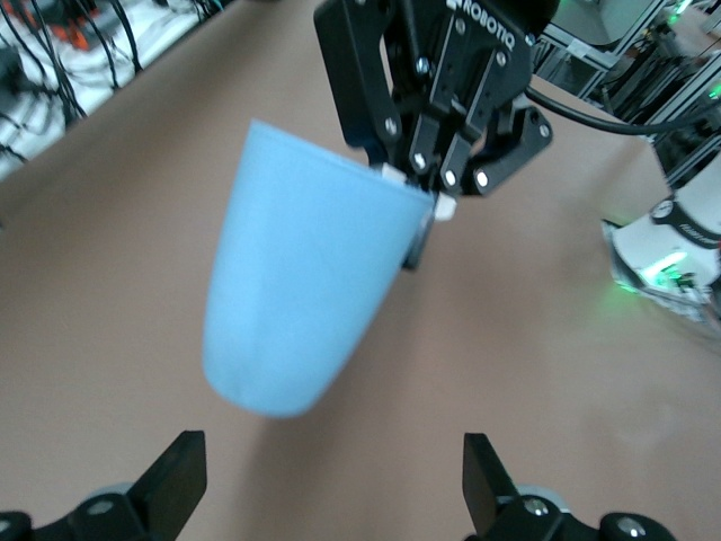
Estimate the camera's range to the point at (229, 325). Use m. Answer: 0.197 m
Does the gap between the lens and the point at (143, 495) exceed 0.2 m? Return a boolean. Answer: false
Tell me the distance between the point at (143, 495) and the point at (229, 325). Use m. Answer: 0.090 m
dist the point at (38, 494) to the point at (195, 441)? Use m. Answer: 0.325 m
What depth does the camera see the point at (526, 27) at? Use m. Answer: 0.236 m
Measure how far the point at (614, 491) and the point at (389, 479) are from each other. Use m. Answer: 0.313 m
